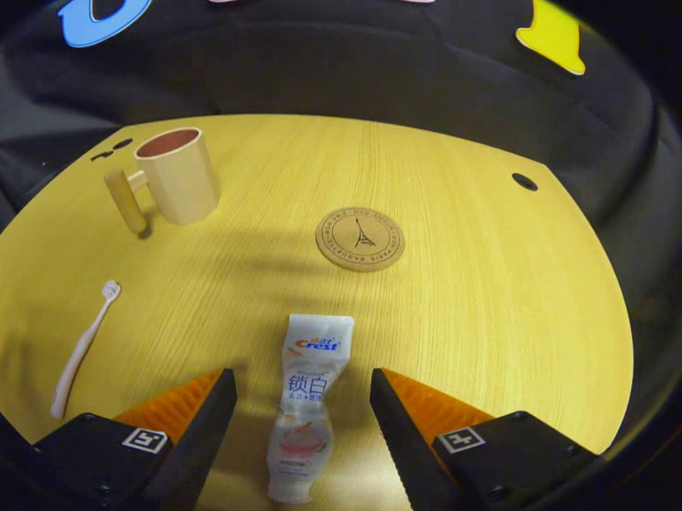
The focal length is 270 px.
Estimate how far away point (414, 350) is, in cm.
19.1
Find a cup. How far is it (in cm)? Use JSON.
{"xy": [170, 155], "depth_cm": 21.7}
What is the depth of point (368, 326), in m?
0.208
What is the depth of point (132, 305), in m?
0.224
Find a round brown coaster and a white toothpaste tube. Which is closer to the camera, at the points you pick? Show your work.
Round brown coaster: at (358, 234), depth ≈ 27.4 cm
White toothpaste tube: at (298, 442), depth ≈ 12.3 cm
Depths: 12.3 < 27.4
Closer: white toothpaste tube
